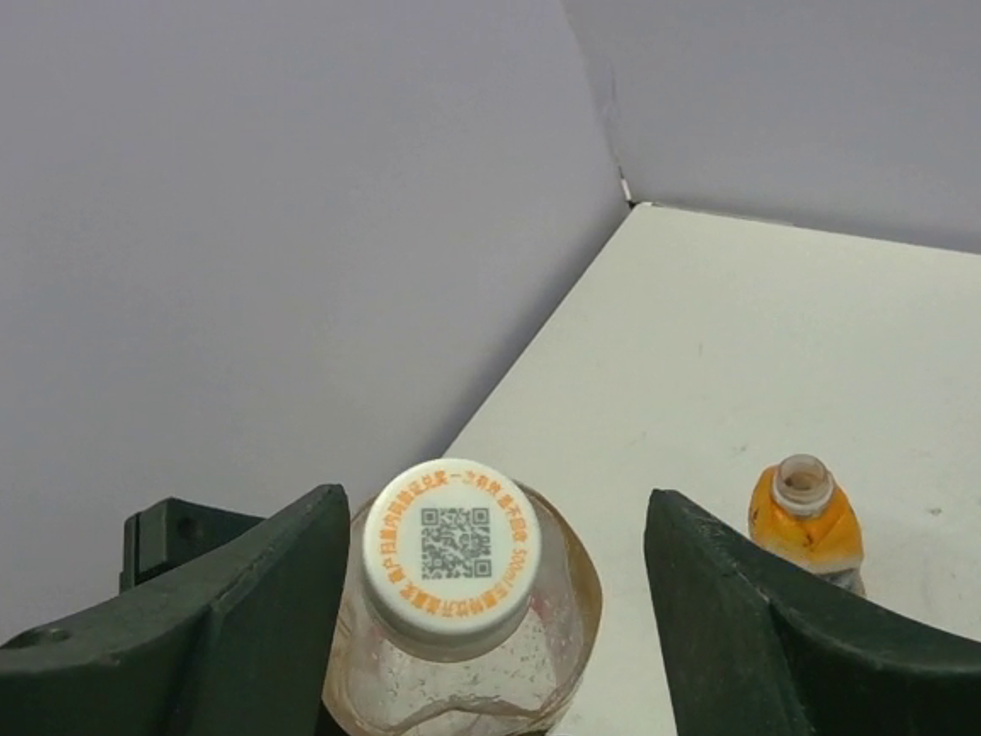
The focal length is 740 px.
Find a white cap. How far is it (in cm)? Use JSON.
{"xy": [453, 527], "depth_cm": 12.2}
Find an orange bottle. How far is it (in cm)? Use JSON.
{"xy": [803, 517], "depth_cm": 40.6}
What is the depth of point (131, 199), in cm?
50.2
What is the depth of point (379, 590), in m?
0.115
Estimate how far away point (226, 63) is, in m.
0.524
